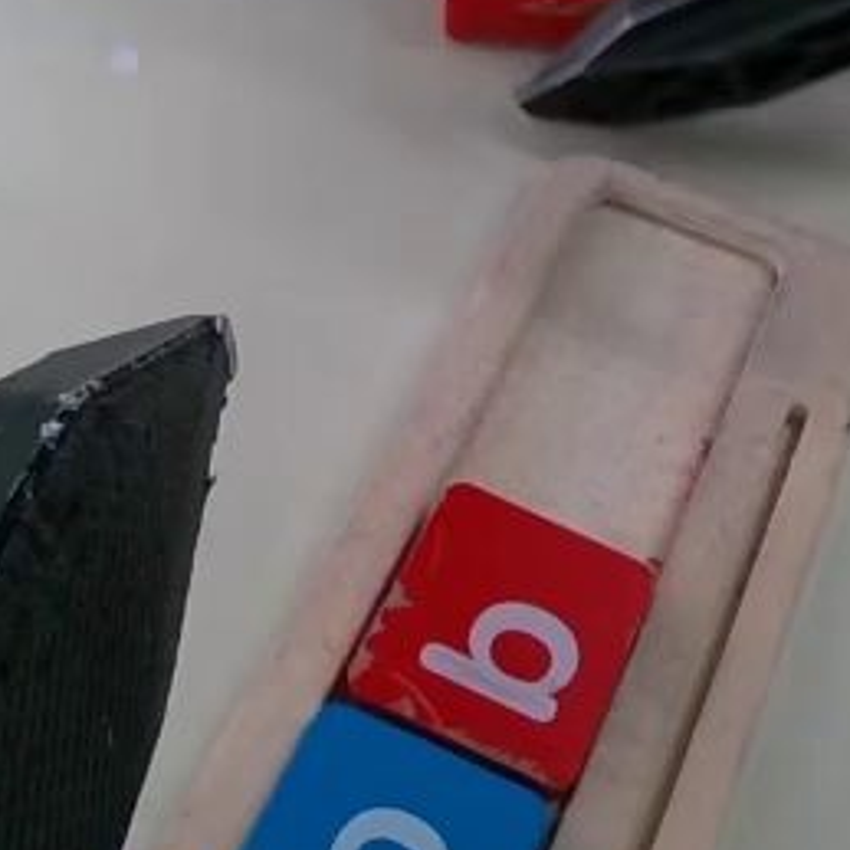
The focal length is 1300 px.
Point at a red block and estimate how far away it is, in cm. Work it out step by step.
Position in the image: (510, 618)
Edge pixels: (395, 582), (615, 686)
Span in the image = sqrt((615 - 395)^2 + (686 - 582)^2) = 243 px
Physical span: about 3.1 cm
Depth = focal length * physical span / span in the image = 1300 * 3.1 / 243 = 16.6 cm
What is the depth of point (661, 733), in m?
0.166
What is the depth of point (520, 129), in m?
0.225
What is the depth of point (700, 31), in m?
0.210
